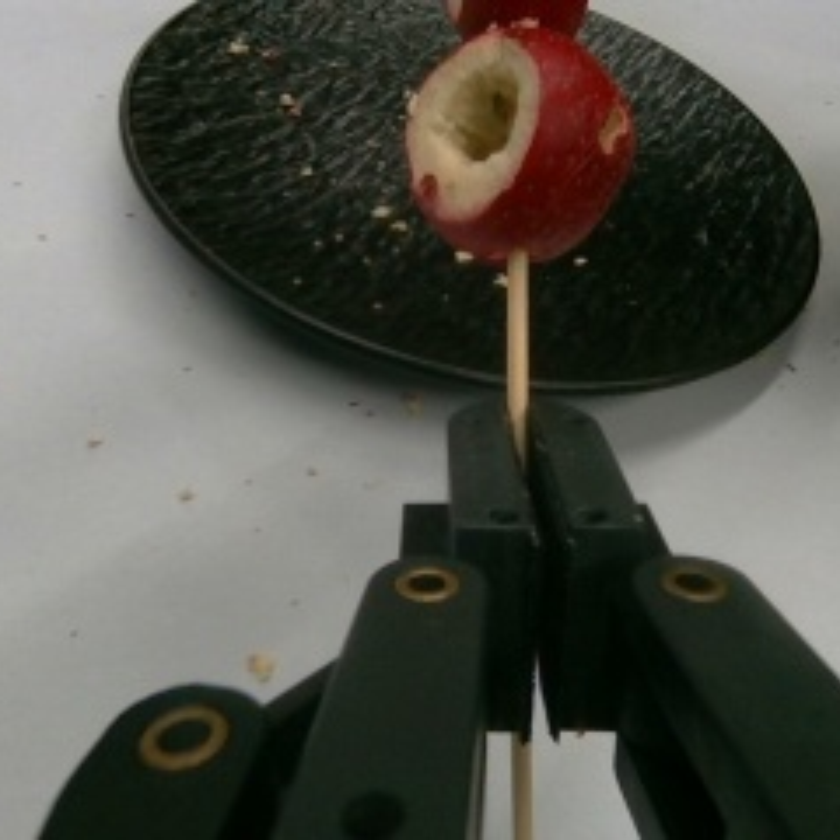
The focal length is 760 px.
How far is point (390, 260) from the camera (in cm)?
19.9
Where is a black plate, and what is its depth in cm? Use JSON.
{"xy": [271, 82], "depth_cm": 23.7}
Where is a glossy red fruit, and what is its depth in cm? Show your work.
Position in the image: (523, 141)
Edge pixels: (435, 229), (601, 63)
Apparent size = √((601 − 435)² + (229 − 63)²) = 235 px
Actual size ≈ 2.7 cm
Distance from the camera = focal length × actual size ÷ apparent size = 760 × 2.7 ÷ 235 = 8.7 cm
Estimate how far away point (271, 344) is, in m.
0.19
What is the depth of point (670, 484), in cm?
18.6
